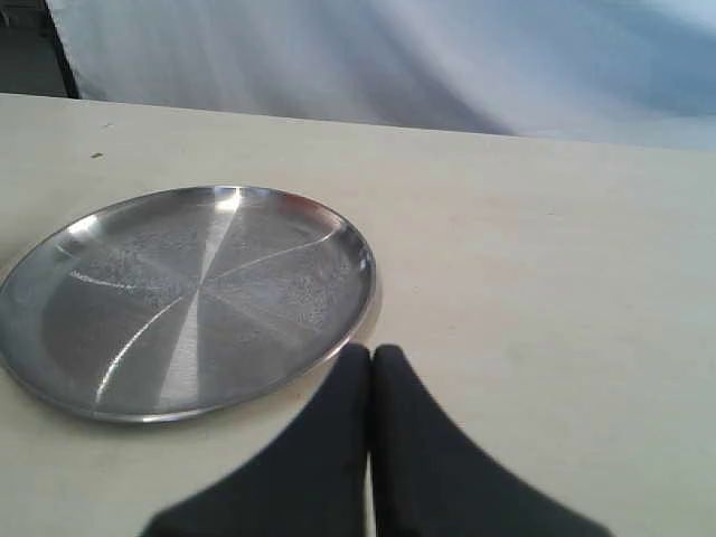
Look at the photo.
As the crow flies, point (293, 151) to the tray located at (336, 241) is 20.2 cm.
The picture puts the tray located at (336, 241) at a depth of 45.5 cm.
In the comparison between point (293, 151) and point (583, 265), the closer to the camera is point (583, 265).
